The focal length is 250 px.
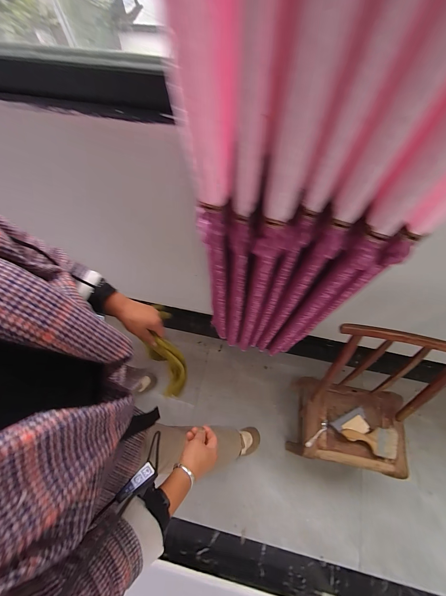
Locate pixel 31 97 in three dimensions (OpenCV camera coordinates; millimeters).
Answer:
(-334, -350, 431)

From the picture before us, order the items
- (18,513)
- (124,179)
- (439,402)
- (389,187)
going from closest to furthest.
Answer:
(18,513) < (389,187) < (124,179) < (439,402)

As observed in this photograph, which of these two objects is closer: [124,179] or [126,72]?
[126,72]

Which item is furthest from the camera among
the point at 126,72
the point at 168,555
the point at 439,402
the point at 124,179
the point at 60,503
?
the point at 439,402

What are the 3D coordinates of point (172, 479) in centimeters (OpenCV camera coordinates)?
(-9.1, 32.3, 44.1)

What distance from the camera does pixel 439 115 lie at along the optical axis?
199mm

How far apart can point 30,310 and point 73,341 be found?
0.153 ft

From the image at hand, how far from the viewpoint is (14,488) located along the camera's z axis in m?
0.164

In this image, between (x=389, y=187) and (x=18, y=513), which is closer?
(x=18, y=513)

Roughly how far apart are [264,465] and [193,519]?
1.222ft

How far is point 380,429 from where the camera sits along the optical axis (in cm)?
89.2

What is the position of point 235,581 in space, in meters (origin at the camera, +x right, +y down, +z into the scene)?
(0.047, 1.067, 0.932)

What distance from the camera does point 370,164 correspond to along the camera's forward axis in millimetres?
254

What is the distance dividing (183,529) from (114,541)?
1.031 metres

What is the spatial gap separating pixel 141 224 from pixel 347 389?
96.9 centimetres

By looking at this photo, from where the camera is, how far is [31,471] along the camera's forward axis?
0.175 m

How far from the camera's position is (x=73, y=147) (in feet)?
1.786

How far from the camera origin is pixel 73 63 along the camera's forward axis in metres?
0.391

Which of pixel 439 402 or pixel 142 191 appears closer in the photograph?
pixel 142 191

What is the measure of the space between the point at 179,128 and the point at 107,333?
227 millimetres

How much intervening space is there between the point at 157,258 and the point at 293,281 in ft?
2.009

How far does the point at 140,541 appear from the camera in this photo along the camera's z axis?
1.163ft

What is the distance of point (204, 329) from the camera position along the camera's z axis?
1383mm
